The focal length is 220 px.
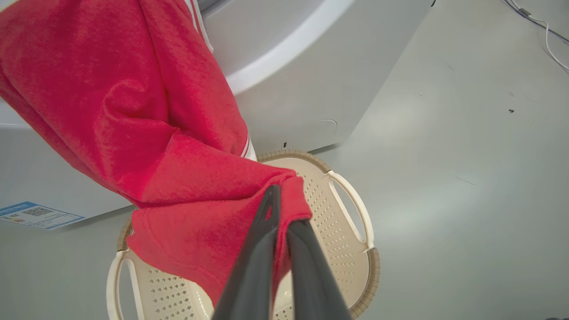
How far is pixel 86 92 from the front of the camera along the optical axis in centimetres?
14.4

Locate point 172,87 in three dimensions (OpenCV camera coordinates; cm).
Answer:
(-8.4, -6.1, 16.0)

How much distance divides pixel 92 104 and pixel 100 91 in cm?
1.1

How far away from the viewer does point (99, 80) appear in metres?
0.145

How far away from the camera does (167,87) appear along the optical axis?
0.161 meters

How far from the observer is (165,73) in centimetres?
15.6

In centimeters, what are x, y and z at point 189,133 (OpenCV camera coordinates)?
(-7.6, -2.9, 17.2)

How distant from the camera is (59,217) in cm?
30.8

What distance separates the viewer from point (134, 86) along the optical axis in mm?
152

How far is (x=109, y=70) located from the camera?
5.67 inches

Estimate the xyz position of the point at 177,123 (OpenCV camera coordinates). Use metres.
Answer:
(-0.087, -0.037, 0.174)

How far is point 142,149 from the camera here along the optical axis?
0.158 metres

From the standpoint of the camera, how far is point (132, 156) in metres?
0.156
